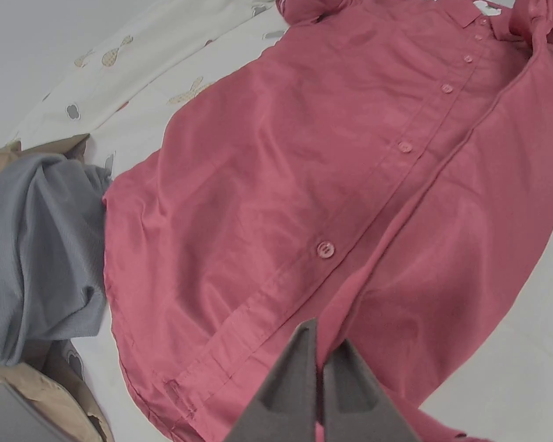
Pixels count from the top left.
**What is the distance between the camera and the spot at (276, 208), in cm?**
approximately 17.4 cm

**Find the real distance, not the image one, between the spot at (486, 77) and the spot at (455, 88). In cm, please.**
approximately 6.2 cm

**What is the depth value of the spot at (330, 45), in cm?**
approximately 23.7 cm

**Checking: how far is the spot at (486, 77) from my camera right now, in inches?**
approximately 6.3 in

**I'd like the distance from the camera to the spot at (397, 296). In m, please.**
approximately 0.117 m

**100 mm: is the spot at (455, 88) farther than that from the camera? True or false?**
true

